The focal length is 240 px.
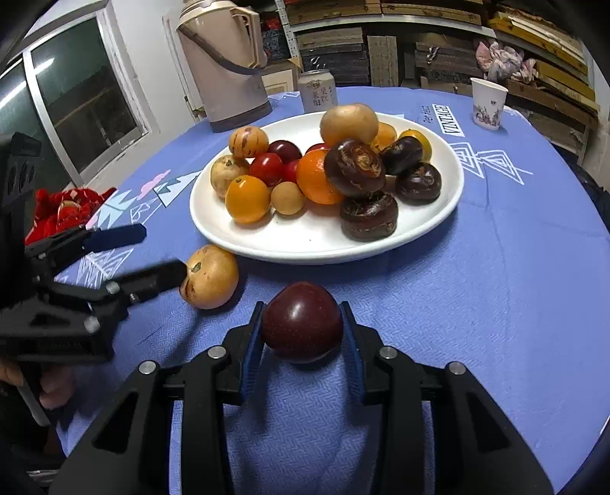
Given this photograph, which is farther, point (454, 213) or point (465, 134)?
point (465, 134)

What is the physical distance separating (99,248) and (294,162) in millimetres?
188

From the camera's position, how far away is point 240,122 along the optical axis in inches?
17.79

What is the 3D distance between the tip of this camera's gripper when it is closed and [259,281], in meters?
0.05

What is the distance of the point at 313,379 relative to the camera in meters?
0.11

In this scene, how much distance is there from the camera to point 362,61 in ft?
3.13

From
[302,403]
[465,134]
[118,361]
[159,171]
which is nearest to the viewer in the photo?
[302,403]

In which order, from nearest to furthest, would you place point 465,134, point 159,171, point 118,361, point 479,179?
point 118,361 → point 479,179 → point 465,134 → point 159,171

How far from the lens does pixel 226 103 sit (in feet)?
1.37

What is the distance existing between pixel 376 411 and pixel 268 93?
1.54m

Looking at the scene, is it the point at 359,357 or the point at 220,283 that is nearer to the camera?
the point at 359,357

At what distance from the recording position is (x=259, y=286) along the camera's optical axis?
0.529ft

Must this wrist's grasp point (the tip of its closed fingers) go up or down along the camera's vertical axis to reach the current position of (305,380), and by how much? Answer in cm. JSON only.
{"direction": "down", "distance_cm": 3.4}

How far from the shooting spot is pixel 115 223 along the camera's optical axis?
30.7cm

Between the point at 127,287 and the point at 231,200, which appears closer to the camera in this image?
the point at 127,287

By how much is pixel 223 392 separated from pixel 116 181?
1454 millimetres

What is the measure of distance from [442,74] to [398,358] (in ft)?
4.54

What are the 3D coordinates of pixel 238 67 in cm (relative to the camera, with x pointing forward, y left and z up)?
(34.9, 12.6, 36.6)

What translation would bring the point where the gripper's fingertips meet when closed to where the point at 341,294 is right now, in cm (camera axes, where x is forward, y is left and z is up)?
(1.5, -2.4, 0.9)

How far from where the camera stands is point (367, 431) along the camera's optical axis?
0.09 m

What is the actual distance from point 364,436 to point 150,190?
17.60 inches

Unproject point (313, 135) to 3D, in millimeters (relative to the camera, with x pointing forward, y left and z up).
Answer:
(284, -16, 153)

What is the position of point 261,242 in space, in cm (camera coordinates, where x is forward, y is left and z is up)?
(17.8, 3.1, 0.6)

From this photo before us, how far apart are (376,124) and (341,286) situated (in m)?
0.12

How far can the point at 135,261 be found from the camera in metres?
0.22

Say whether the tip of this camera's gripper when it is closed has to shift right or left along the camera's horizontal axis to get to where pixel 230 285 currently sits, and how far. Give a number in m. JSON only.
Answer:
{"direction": "left", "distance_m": 0.046}

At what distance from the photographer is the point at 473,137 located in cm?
24.9
